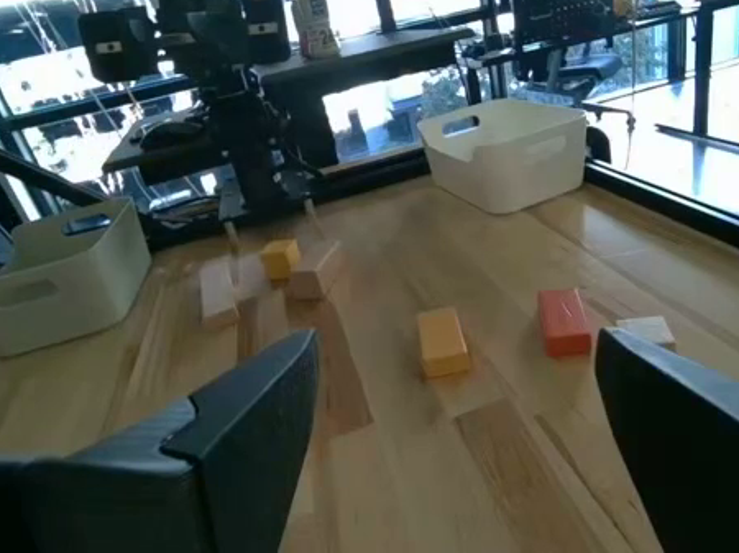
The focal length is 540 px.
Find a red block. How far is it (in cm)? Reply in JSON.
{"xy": [564, 325], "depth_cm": 35.8}
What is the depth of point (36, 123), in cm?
313.3
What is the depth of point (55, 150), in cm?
321.9
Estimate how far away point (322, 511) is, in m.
0.277
